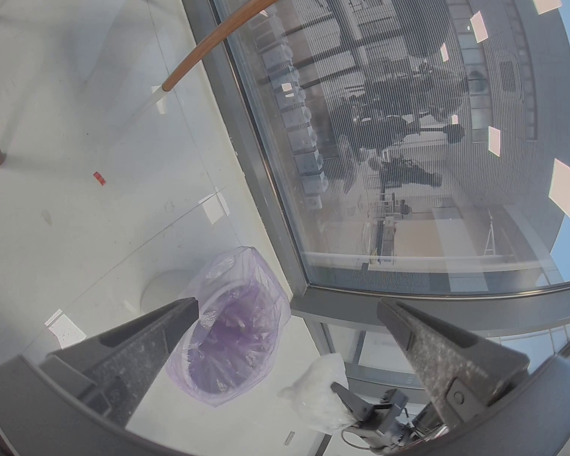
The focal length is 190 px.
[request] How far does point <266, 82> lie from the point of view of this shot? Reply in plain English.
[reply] The depth at point <266, 82> is 0.553 m.
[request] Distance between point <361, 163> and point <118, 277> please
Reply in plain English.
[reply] Measured in 3D, the distance from point <361, 163> to point <118, 277> is 0.728 m.
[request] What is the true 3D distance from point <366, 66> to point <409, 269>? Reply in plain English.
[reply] A string stretched from point <366, 66> to point <409, 269> would measure 0.735 m.
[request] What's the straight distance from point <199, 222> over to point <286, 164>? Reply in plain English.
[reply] The estimated distance from point <286, 164> to point <199, 222> is 0.384 m.
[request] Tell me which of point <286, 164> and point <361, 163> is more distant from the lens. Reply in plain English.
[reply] Of the pair point <286, 164> and point <361, 163>, the one farther out is point <286, 164>.
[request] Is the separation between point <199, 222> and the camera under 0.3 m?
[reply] No
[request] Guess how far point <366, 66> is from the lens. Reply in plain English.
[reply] Measured from the camera, point <366, 66> is 0.403 m away.
